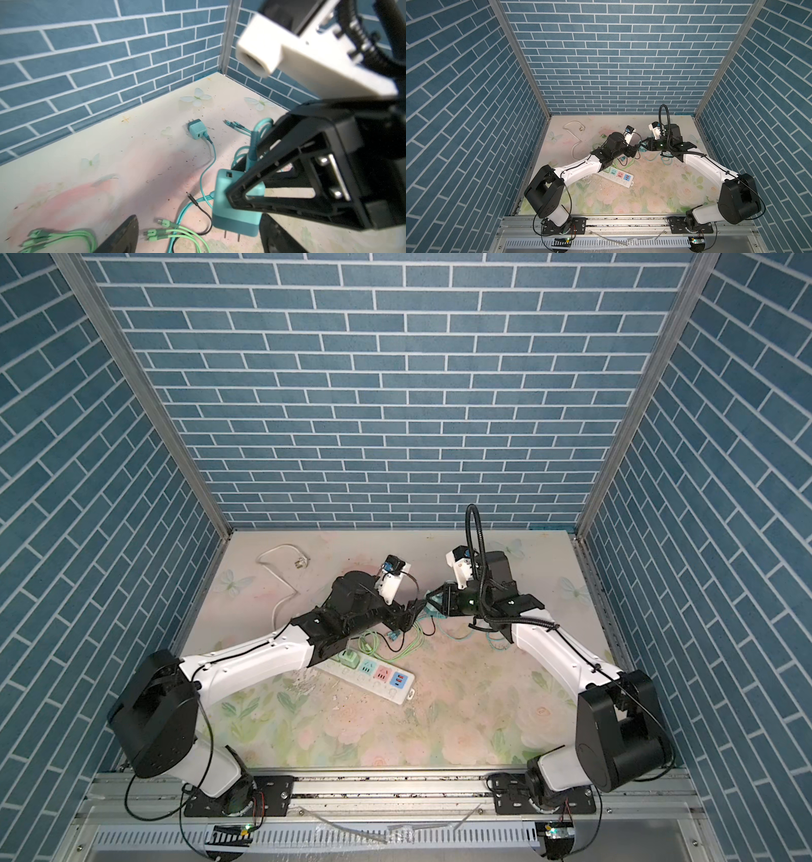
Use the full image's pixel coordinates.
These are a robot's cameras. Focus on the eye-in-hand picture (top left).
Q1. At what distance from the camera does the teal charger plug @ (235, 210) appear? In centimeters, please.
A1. approx. 12.0 centimeters

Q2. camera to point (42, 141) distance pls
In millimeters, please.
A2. approx. 378 millimeters

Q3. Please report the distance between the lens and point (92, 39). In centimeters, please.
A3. approx. 32.9 centimeters

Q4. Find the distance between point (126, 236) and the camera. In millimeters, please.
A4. approx. 76 millimeters

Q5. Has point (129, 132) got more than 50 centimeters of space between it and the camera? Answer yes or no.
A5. no

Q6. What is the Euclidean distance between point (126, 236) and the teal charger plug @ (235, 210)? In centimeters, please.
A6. approx. 8.3 centimeters

